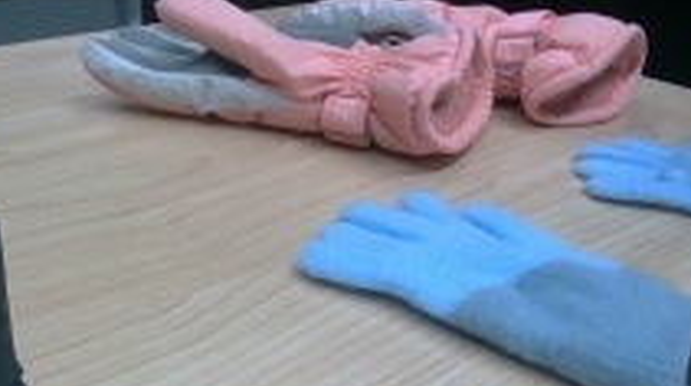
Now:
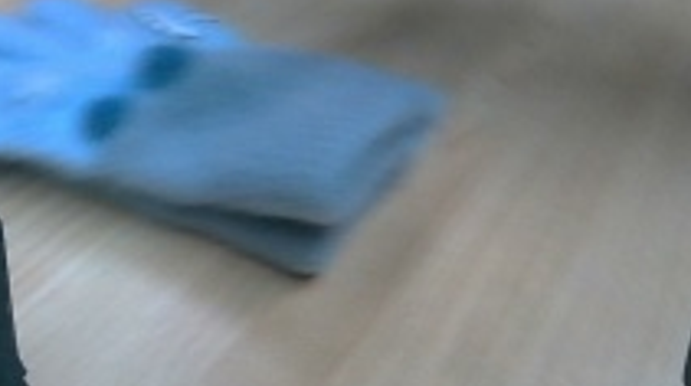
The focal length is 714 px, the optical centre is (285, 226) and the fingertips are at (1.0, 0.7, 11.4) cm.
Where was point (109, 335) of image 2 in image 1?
out of view
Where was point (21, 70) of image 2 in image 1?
[406, 231]
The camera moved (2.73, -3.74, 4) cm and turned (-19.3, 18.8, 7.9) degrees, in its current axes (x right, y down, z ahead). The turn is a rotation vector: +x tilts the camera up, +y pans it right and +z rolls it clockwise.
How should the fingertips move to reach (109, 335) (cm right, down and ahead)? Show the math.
In image 1: out of view, so can't triangulate
Depth by eye: about 15.6 cm
Right of the camera = (x - centre x) * depth / focal length = (109 - 285) * 15.6 / 714 = -3.8 cm
Down from the camera = (y - centre y) * depth / focal length = (335 - 226) * 15.6 / 714 = 2.4 cm
From the fingertips = (right, down, depth) - fingertips = (-3.8, 2.4, 15.6) - (1.0, 0.7, 11.4) = (-4.8, 1.7, 4.2) cm
Between the fingers? no
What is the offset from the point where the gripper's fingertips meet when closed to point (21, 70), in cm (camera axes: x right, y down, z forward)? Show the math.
In image 1: (406, 231)
Lens distortion: small
Without the rotation = (406, 231) rotated by (19.3, -18.8, -7.9) degrees = (150, -21)
Shift in x = 150 - 21 = 129 px
Pixels from centre = 150 - 285 = -135 px
Depth = (focal length * move right - pixels from centre * move ahead) / shift = (714 * 2.73 - (-135) * 4) / 129 = (1949.22 - (-540)) / 129 = 2489.22 / 129 = 19.3 cm
Right of the camera = (x - centre x) * depth / focal length = (21 - 285) * 19.3 / 714 = -7.1 cm
Down from the camera = (y - centre y) * depth / focal length = (70 - 226) * 19.3 / 714 = -4.2 cm
From the fingertips = (right, down, depth) - fingertips = (-7.1, -4.2, 19.3) - (1.0, 0.7, 11.4) = (-8.1, -4.9, 7.9) cm
Between the fingers? no
